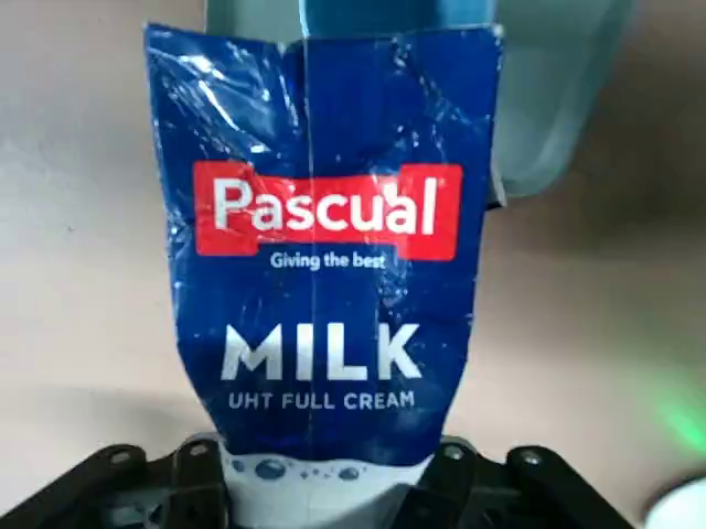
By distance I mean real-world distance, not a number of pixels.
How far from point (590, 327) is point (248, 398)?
413 mm

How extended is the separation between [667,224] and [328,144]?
0.399m

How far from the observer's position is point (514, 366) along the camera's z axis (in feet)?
1.393

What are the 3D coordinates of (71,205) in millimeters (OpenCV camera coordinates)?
(-217, -50, 324)

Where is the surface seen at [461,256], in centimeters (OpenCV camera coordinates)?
(1.8, -0.2, 7.3)

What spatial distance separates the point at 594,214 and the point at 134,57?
36.4 centimetres

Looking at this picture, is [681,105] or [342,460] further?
[681,105]

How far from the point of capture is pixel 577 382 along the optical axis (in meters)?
0.440

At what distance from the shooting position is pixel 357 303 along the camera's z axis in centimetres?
7.3

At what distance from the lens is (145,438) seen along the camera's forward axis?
44.1 centimetres

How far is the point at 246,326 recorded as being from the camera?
7.4 cm

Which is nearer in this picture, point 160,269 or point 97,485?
point 97,485

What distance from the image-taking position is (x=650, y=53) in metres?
0.297

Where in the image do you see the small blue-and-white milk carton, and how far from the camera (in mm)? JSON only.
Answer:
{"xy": [319, 298], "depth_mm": 72}

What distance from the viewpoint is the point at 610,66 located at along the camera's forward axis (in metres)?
0.299

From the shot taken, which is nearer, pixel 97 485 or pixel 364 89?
pixel 364 89

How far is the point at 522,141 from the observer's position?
12.43 inches

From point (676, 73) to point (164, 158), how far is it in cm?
37.3
